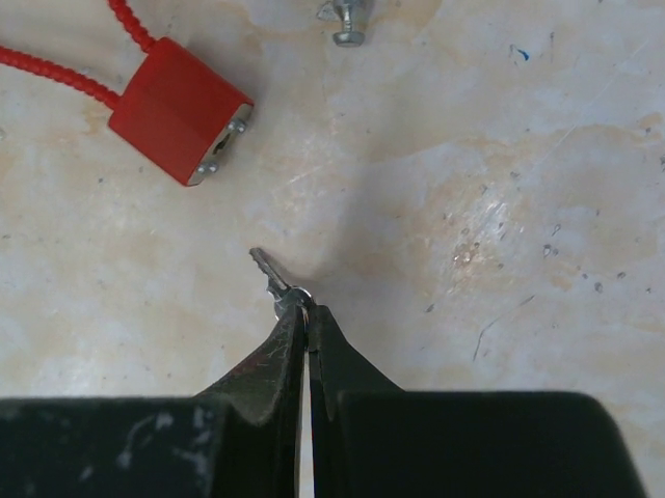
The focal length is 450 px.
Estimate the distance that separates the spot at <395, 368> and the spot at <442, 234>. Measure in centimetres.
Looks like 5.2cm.
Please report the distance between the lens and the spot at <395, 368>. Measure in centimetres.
That's 16.4cm.
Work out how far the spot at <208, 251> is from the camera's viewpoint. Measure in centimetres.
Roughly 16.1cm from the viewpoint.
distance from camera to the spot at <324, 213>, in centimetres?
Estimated at 15.3cm.
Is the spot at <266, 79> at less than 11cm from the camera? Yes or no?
no
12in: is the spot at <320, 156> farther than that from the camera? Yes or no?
no
